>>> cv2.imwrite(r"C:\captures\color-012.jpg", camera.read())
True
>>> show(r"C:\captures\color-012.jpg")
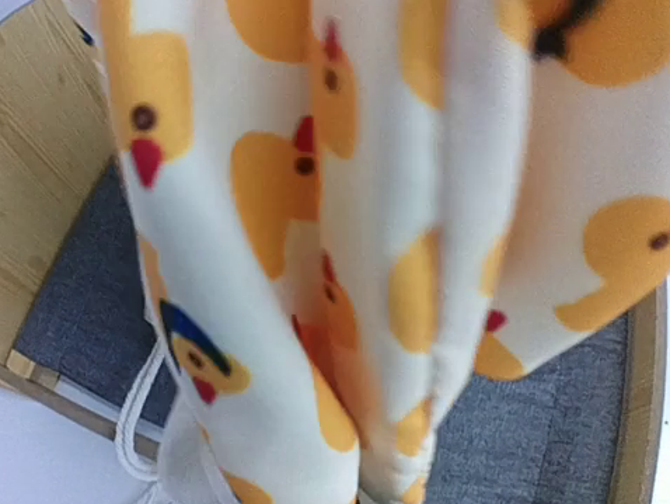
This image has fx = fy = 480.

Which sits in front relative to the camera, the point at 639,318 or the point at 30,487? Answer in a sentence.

I'd say the point at 639,318.

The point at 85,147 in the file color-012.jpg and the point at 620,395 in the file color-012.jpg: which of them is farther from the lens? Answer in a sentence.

The more distant is the point at 85,147 in the file color-012.jpg.

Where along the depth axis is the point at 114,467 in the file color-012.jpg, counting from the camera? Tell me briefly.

Roughly 364 mm from the viewpoint.

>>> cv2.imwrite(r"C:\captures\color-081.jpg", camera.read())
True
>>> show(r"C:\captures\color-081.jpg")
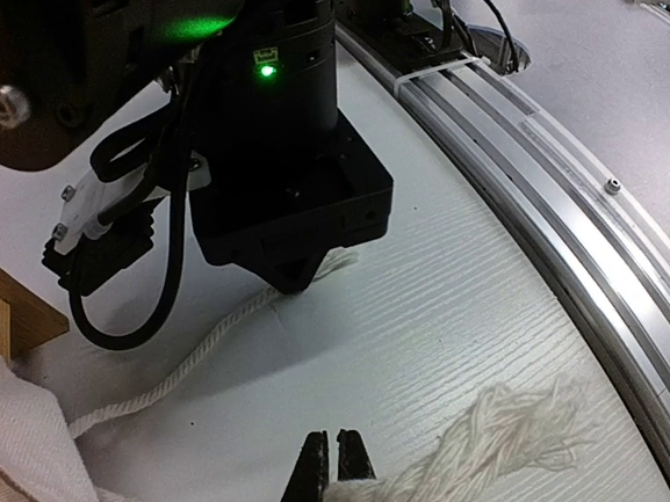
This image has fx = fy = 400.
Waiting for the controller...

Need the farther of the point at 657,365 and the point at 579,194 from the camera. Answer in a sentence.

The point at 579,194 sits farther back.

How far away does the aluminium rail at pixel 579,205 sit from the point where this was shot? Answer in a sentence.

Its depth is about 222 mm.

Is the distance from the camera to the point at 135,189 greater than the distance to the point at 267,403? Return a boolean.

False

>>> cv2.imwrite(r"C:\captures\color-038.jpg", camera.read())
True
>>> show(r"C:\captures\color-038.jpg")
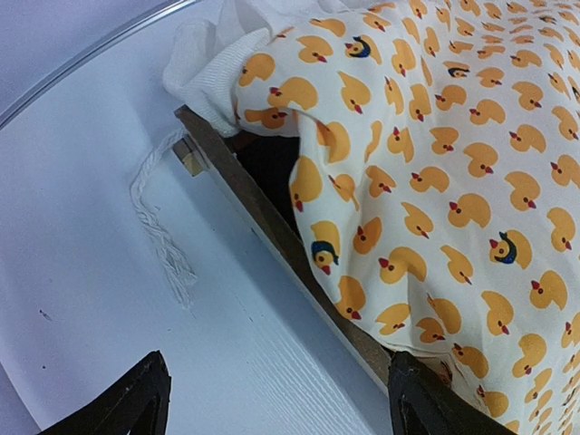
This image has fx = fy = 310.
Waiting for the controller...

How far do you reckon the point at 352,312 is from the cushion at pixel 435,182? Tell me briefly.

Straight line: 60 mm.

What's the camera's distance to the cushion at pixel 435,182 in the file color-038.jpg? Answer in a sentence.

The camera is 112 mm from the cushion at pixel 435,182 in the file color-038.jpg.

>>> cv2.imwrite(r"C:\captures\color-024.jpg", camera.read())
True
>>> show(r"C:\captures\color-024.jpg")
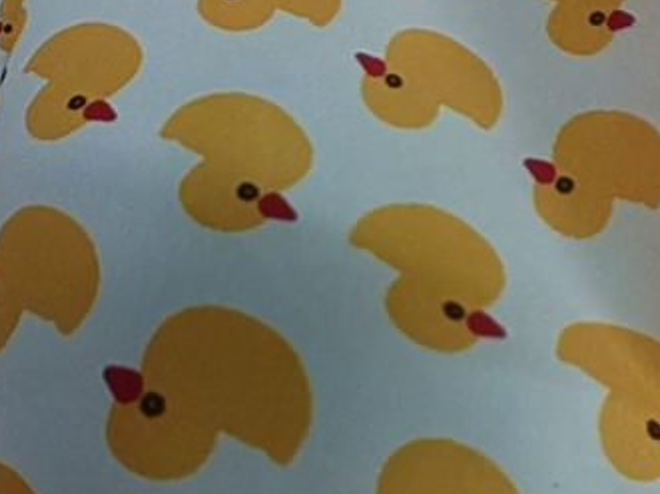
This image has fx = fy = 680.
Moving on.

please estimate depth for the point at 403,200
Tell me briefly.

67 mm or so.

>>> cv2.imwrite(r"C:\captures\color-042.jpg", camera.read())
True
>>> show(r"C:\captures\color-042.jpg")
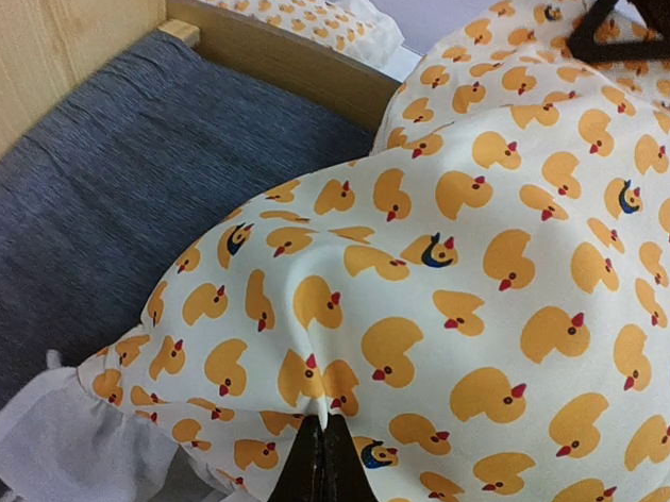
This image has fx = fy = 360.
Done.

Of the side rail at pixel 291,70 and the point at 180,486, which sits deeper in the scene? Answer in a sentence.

The more distant is the side rail at pixel 291,70.

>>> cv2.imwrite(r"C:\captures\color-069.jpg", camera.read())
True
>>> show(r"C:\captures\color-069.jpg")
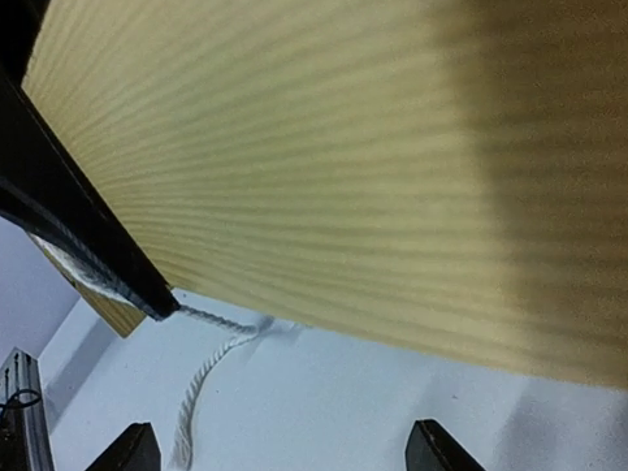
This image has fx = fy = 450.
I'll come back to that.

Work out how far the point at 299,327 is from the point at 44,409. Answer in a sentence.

It's about 353 mm.

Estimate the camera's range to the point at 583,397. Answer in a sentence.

The camera is 134 mm from the point at 583,397.

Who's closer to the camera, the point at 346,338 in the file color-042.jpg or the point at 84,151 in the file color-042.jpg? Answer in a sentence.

Pretty sure it's the point at 346,338 in the file color-042.jpg.

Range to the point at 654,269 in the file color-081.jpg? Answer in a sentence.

That's 191 mm.

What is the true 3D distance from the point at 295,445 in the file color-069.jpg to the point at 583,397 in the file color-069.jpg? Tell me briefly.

Around 131 mm, point to point.

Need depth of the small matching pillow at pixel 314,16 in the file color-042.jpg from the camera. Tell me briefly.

320 mm.

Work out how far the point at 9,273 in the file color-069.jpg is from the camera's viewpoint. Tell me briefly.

Roughly 496 mm.

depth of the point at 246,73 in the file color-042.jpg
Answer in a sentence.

The point at 246,73 in the file color-042.jpg sits about 248 mm away.

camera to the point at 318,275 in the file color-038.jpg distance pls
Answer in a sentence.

That's 105 mm.

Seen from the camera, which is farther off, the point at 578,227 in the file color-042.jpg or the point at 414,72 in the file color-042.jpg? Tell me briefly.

The point at 414,72 in the file color-042.jpg, by depth.

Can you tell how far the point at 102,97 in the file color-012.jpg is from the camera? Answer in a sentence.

The depth is 393 mm.

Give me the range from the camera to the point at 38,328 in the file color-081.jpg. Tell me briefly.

Estimated at 198 mm.

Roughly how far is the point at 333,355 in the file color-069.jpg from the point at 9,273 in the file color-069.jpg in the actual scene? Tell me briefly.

Roughly 493 mm.

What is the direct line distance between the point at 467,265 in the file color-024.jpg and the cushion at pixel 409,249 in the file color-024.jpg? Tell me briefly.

Estimated: 6 mm.

